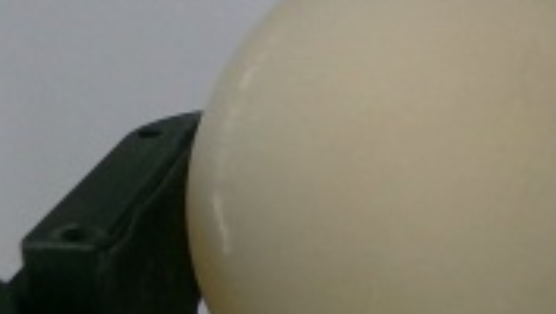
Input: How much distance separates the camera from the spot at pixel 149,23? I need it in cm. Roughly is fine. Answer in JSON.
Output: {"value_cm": 18}
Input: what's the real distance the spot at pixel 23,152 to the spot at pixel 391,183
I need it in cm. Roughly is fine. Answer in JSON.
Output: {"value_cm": 13}
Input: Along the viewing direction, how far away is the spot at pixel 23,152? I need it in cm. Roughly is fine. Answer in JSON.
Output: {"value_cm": 18}
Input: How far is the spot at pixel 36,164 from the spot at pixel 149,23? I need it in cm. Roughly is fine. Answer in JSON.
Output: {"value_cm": 5}
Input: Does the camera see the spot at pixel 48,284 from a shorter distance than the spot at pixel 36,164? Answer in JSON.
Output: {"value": true}
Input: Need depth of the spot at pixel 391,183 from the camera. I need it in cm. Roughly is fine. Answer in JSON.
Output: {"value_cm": 7}
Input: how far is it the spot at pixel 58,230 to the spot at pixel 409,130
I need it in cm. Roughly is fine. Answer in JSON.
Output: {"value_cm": 4}
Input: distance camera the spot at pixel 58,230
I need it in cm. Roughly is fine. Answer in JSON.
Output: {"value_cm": 7}
